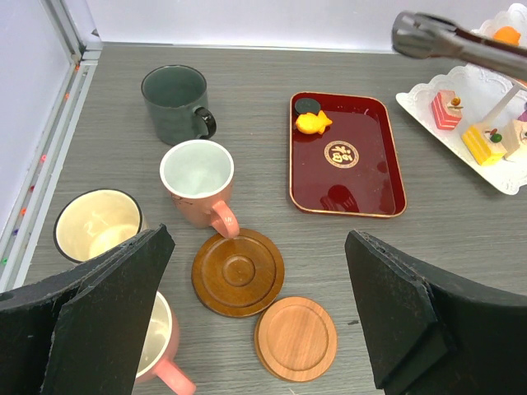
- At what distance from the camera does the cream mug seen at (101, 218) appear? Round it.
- 37 cm.
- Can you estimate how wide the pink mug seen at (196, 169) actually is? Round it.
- 7 cm.
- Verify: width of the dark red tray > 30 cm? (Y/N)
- N.
